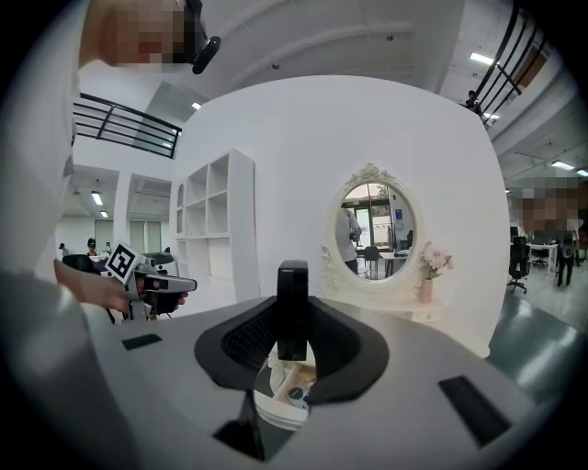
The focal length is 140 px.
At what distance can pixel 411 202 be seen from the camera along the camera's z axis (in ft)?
1.982

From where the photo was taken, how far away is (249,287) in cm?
96.7

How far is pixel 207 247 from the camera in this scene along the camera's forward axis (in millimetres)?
1373

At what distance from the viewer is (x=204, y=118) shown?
1611 millimetres

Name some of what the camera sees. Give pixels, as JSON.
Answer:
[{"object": "drawer", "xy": [290, 393]}]

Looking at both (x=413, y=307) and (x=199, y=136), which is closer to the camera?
(x=413, y=307)

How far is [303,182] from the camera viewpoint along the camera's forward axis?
2.947 ft

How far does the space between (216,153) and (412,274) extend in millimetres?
2035

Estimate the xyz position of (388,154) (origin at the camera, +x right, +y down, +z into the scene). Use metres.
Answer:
(0.553, -0.451, 0.665)

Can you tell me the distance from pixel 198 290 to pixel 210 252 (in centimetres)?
41.6

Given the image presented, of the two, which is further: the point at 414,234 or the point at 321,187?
the point at 321,187

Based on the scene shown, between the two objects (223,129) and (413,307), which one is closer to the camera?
(413,307)

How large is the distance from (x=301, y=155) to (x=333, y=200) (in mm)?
410

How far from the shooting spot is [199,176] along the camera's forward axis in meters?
1.186

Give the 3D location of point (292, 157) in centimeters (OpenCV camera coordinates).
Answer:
(-0.8, -53.4, 93.4)

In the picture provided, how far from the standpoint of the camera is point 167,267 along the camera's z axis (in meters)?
1.422

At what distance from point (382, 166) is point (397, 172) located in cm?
8.9

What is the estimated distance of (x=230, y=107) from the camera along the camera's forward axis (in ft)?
4.345
